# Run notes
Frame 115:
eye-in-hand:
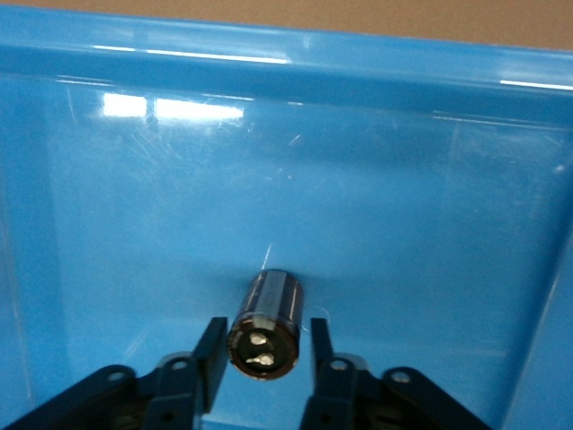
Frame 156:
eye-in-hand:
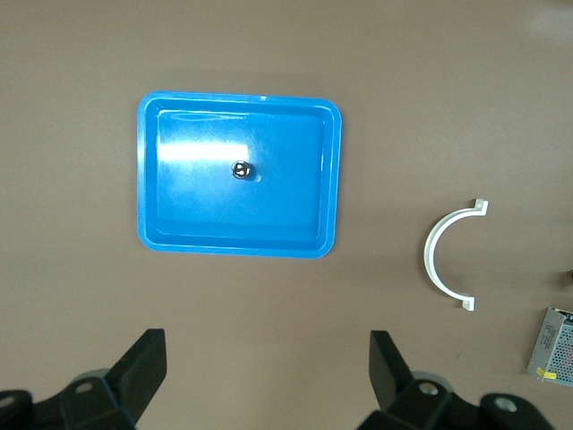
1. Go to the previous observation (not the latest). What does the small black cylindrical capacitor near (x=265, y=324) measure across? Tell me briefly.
Probably around 2.7 centimetres.
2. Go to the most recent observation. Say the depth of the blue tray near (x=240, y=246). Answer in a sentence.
It's 59.3 centimetres away.
